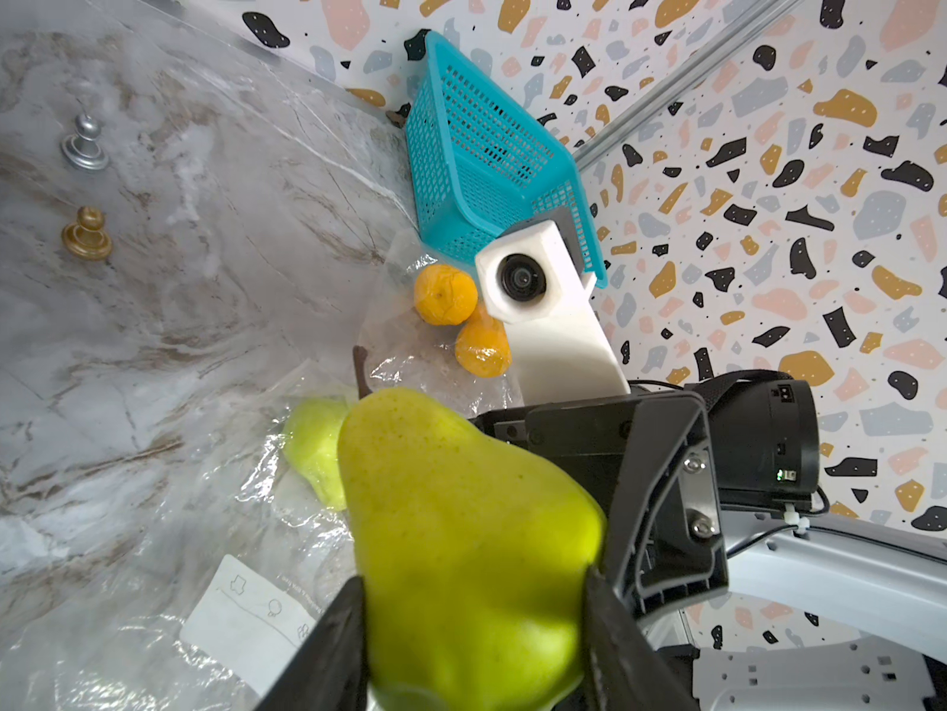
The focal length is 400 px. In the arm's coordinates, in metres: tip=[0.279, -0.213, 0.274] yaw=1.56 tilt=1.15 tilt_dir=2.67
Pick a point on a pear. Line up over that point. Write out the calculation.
Pear: pixel (467, 542)
Going straight down, the gripper lands at: (476, 595)
Error right in the picture ~ -0.008 m
Error up in the picture ~ 0.010 m
Picture right, in the arm's axes = (cos(yaw), sin(yaw)) = (cos(1.56), sin(1.56)) = (0.011, 1.000)
Picture up, in the arm's axes = (-sin(yaw), cos(yaw)) = (-1.000, 0.011)
Move = error right * picture right + error up * picture up = -0.008 * (0.011, 1.000) + 0.010 * (-1.000, 0.011) = (-0.010, -0.008) m
New position = tip + move = (0.279, -0.213) + (-0.010, -0.008) = (0.269, -0.221) m
Distance to move = sqrt((-0.010)**2 + (-0.008)**2) = 0.013 m
Lined up before moving (within 0.02 m)? 0.013 < 0.02, so yes
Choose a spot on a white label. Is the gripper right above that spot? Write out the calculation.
White label: pixel (247, 615)
Going straight down, the gripper lands at: (476, 595)
Error right in the picture ~ 0.036 m, after correcting for the viewing angle (in raw pixels, the point is left of the landing spot)
Error up in the picture ~ -0.011 m
Picture right, in the arm's axes = (cos(yaw), sin(yaw)) = (cos(1.56), sin(1.56)) = (0.011, 1.000)
Picture up, in the arm's axes = (-sin(yaw), cos(yaw)) = (-1.000, 0.011)
Move = error right * picture right + error up * picture up = 0.036 * (0.011, 1.000) + (-0.011) * (-1.000, 0.011) = (0.011, 0.036) m
New position = tip + move = (0.279, -0.213) + (0.011, 0.036) = (0.290, -0.177) m
Distance to move = sqrt(0.011**2 + 0.036**2) = 0.038 m
Lined up (within 0.02 m)? 0.038 >= 0.02, so no
